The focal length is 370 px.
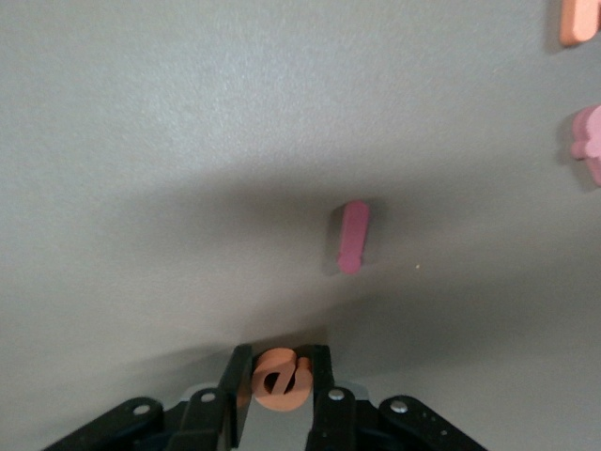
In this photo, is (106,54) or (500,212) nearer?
(106,54)

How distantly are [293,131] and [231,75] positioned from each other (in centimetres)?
3.0

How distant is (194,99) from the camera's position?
13.4 cm

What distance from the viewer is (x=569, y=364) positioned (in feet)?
0.544

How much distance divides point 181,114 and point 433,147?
0.097m

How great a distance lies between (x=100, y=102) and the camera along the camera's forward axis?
133 mm

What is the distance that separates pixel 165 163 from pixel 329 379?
101 millimetres

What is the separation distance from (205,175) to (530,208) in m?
0.133

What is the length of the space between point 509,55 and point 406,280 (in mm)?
95

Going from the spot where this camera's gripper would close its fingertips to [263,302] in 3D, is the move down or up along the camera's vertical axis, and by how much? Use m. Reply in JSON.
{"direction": "up", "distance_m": 0.032}

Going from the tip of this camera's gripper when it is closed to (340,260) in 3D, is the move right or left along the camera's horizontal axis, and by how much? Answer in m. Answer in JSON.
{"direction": "right", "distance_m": 0.025}

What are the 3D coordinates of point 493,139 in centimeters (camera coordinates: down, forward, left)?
(-3.6, 14.3, -7.5)

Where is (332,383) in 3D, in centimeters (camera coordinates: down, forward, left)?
(5.4, 12.8, -1.0)

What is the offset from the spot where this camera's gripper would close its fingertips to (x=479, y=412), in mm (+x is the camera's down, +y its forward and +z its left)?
(23, 4, -93)

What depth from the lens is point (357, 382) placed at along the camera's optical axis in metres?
0.162

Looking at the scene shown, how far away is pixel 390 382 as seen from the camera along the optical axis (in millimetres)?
163

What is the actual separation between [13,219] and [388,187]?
0.147m

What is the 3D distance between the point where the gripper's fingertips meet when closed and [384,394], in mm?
49

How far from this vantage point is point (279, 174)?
0.141 m

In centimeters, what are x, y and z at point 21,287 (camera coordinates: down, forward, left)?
(2.4, 14.5, 11.4)

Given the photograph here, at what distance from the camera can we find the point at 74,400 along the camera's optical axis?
15.7cm

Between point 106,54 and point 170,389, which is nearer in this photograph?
point 106,54

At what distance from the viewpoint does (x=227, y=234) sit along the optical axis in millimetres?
145

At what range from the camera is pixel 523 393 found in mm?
168

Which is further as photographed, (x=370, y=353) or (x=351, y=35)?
(x=370, y=353)
